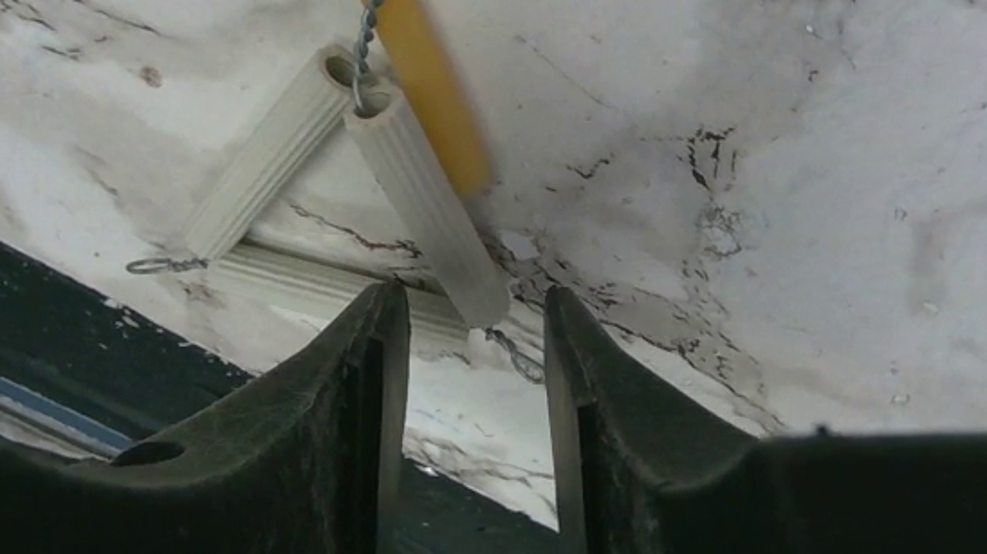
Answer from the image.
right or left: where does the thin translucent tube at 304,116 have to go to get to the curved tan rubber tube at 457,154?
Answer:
right
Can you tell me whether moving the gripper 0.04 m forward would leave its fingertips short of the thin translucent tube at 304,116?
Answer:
no
